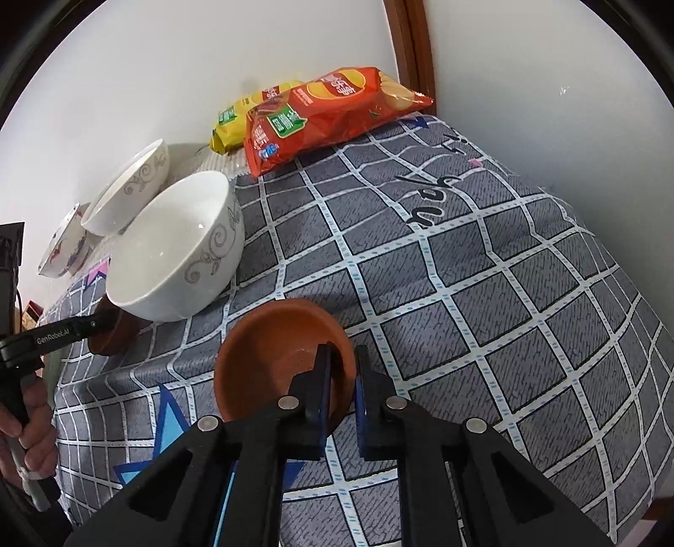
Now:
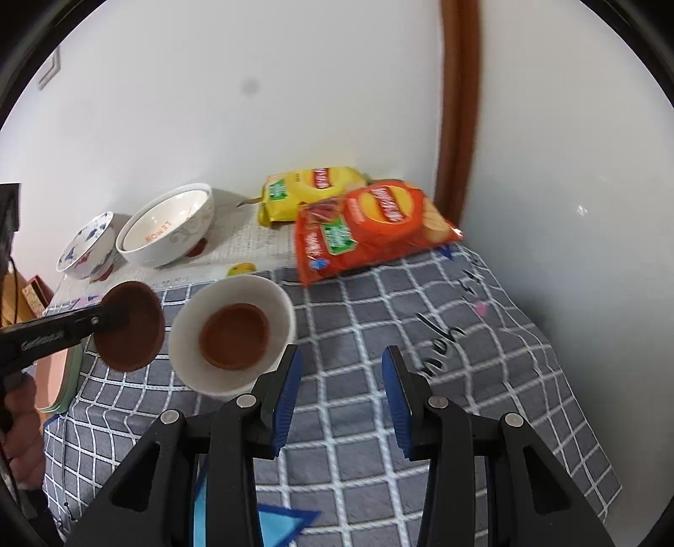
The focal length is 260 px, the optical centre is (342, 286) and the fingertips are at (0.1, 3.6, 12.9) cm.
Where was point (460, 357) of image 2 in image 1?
[463, 201]
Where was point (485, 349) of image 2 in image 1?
[494, 190]
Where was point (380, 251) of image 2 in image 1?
[337, 124]
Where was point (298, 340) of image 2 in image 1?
[253, 235]
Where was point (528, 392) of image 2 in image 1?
[568, 242]
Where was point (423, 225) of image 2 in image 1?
[382, 92]
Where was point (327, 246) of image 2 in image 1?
[274, 132]
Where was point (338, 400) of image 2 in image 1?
[300, 280]
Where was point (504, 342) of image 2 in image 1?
[516, 186]
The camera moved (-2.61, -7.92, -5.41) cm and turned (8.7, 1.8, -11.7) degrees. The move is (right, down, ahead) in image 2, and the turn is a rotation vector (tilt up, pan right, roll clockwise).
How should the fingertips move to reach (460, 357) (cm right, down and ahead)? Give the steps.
Match in image 1: (463, 201)
Lens distortion: too large to triangulate
Depth by eye ≈ 20.9 cm
Right of the camera ≈ 10.6 cm
Down from the camera ≈ 6.4 cm
Offset = (right, down, depth) - fingertips = (10.6, 6.4, 20.9) - (0.1, 3.6, 12.9) = (10.5, 2.8, 8.0) cm
If I closed now, would that point be between the fingertips? no
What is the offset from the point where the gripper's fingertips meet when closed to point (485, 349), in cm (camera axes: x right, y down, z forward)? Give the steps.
Match in image 1: (494, 190)
Lens distortion: too large to triangulate
Depth by eye ≈ 21.2 cm
Right of the camera ≈ 13.4 cm
Down from the camera ≈ 5.9 cm
Offset = (right, down, depth) - fingertips = (13.4, 5.9, 21.2) - (0.1, 3.6, 12.9) = (13.3, 2.3, 8.3) cm
If I closed now, would that point be between the fingertips? no
